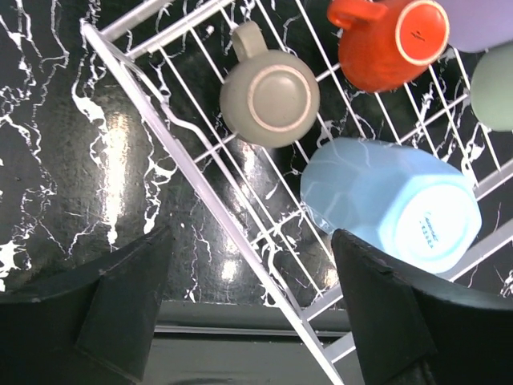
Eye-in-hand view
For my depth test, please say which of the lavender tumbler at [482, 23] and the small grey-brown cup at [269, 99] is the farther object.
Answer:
The lavender tumbler.
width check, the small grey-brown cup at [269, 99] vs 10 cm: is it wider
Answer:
Nope.
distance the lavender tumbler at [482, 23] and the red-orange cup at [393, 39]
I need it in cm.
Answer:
9.4 cm.
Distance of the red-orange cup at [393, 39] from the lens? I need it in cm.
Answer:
19.4 cm.
